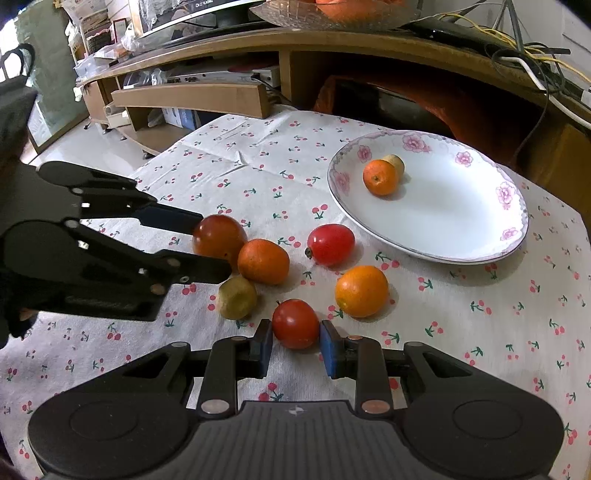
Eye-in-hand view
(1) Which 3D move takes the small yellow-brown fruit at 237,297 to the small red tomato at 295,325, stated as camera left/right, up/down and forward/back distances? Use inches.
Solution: 1.5 to the right, then 0.3 down, then 1.4 back
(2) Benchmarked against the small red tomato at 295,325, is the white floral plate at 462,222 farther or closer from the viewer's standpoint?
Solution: farther
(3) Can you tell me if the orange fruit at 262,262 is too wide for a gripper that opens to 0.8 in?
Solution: Yes
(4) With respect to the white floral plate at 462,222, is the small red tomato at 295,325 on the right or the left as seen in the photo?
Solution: left
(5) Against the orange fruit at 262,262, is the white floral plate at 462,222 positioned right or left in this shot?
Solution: right
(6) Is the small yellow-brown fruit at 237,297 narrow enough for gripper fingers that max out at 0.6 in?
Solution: No
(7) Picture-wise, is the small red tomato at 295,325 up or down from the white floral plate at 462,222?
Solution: down
